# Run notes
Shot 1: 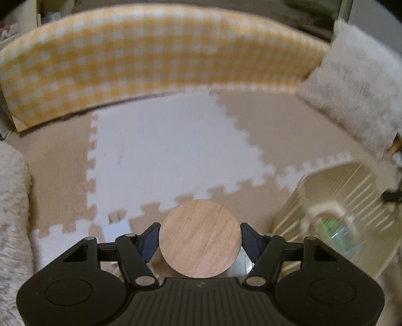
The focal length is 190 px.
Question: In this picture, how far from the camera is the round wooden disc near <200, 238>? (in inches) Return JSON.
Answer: {"result_in": 5.1}

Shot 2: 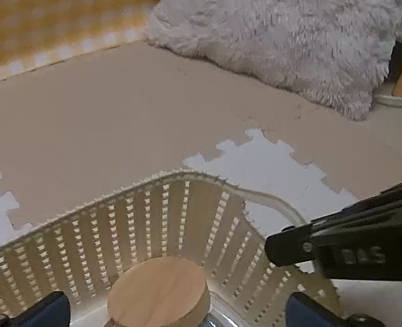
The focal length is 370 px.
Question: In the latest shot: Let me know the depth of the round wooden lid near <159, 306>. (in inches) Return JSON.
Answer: {"result_in": 8.5}

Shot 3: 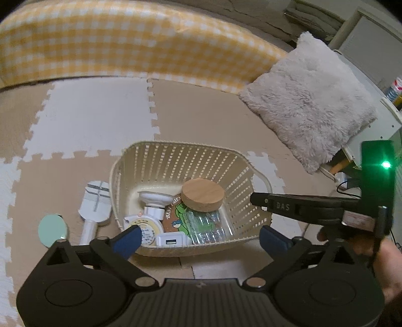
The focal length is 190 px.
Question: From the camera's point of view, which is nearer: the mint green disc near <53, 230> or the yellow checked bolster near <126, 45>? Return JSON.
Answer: {"result": "mint green disc"}

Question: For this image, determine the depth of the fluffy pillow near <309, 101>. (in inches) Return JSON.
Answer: {"result_in": 17.2}

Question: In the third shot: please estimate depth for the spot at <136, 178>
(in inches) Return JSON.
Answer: {"result_in": 10.9}

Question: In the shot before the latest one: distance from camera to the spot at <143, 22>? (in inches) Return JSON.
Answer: {"result_in": 23.1}

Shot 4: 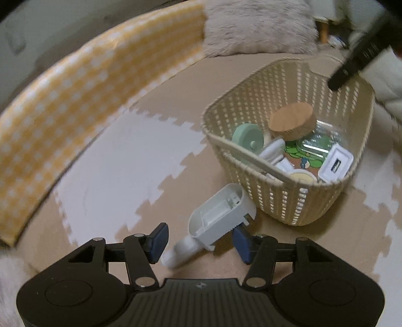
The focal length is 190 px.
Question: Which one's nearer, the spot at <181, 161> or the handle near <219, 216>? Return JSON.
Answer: {"result": "handle near <219, 216>"}

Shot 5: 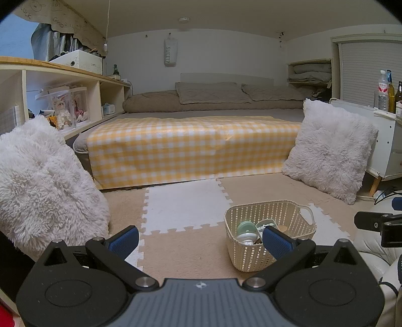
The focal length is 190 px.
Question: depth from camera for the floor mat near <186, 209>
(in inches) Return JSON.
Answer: {"result_in": 23.7}

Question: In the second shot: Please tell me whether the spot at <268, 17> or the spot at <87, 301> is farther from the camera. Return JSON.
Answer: {"result": "spot at <268, 17>"}

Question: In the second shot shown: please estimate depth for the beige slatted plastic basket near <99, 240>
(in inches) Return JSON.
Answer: {"result_in": 8.7}

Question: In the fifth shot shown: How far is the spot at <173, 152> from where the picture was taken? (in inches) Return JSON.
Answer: {"result_in": 27.5}

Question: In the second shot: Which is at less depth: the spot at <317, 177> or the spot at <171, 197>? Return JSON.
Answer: {"result": "spot at <171, 197>"}

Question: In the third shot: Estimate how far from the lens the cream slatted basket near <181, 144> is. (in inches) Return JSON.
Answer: {"result_in": 9.9}

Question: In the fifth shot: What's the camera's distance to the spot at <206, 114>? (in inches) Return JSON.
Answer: {"result_in": 62.4}

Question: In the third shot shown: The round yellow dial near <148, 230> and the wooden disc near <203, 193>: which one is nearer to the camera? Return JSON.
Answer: {"result": "round yellow dial"}

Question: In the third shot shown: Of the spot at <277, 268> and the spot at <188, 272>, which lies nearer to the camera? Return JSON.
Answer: {"result": "spot at <277, 268>"}

